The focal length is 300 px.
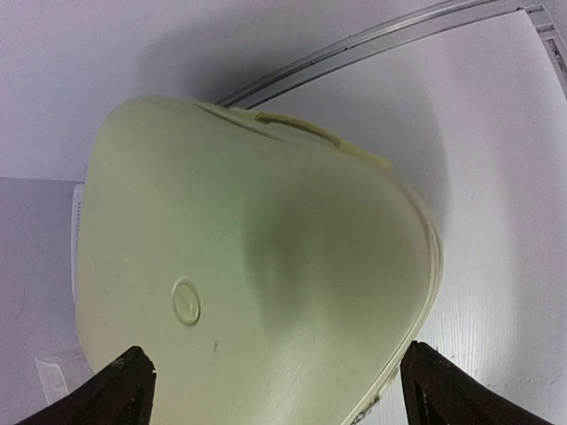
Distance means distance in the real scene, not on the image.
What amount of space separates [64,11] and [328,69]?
0.343 metres

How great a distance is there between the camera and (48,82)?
33.2 centimetres

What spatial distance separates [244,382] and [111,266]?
17.8 centimetres

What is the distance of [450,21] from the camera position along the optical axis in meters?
0.278

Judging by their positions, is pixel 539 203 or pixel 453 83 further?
pixel 453 83

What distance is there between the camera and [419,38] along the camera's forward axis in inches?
12.01

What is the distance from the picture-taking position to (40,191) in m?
0.704

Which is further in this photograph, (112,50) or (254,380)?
(112,50)

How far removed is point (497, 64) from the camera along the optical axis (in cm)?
25.1

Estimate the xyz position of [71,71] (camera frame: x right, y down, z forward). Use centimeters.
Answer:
(-29.0, -20.0, 32.8)

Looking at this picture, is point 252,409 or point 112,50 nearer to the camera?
point 252,409

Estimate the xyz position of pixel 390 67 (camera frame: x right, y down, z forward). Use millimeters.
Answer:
(139, -180, 329)

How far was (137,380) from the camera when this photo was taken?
0.084m

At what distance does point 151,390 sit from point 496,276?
1.059ft

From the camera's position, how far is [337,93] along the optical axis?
37.2cm

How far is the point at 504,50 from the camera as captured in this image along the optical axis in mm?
244
